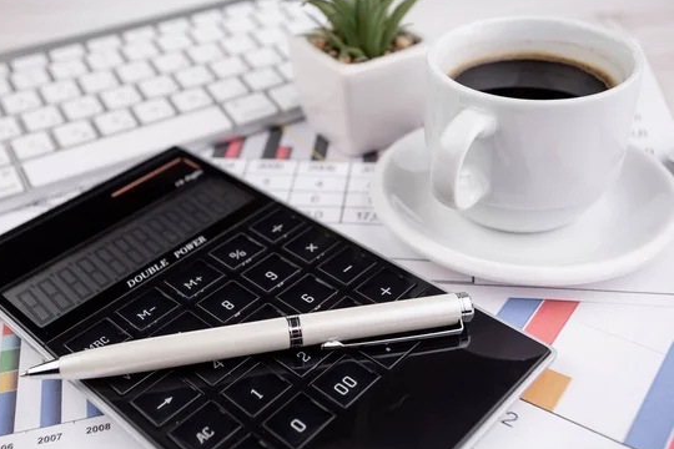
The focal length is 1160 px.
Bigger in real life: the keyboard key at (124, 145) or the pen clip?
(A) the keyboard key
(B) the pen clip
A
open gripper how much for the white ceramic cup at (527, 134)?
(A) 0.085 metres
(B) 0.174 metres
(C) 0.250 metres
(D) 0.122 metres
A
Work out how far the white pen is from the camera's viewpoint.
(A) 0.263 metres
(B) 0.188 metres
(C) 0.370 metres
C
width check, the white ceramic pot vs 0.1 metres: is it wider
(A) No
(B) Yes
A
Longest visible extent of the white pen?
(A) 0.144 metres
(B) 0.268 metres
A
